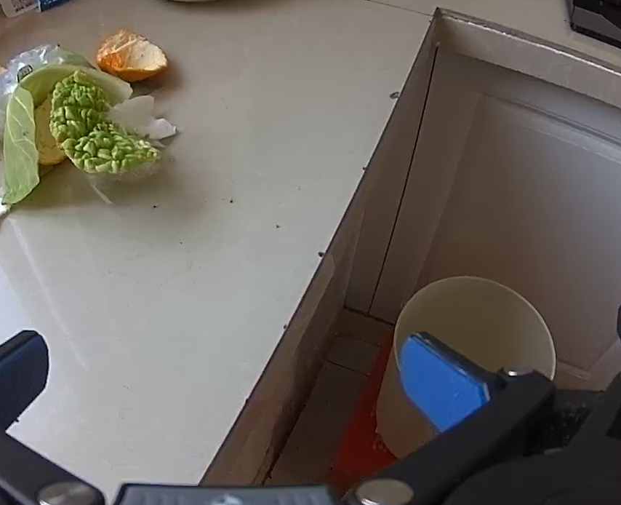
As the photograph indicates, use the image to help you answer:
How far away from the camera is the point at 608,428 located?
0.076m

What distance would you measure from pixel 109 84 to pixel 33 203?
4.67 inches

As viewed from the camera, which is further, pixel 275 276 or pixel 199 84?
pixel 199 84

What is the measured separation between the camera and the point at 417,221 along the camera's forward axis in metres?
0.943

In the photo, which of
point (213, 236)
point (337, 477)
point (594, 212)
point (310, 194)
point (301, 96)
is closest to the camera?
point (213, 236)

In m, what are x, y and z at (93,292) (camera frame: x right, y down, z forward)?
(-0.130, 0.025, 0.310)

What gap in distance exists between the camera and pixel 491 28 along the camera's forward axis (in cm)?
59.2

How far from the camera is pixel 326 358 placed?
1.216 metres

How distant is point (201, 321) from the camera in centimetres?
30.6

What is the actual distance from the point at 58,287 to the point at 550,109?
65.7cm

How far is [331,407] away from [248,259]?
0.883 metres

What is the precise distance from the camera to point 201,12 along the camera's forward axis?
550mm

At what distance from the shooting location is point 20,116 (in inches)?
13.00

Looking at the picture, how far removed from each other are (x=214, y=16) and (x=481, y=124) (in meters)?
0.418

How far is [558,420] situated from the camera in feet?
0.301

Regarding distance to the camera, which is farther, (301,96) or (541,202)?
(541,202)

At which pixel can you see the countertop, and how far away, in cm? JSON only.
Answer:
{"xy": [160, 287], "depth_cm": 31.8}

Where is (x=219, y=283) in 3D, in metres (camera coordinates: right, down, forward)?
(-0.054, 0.019, 0.325)
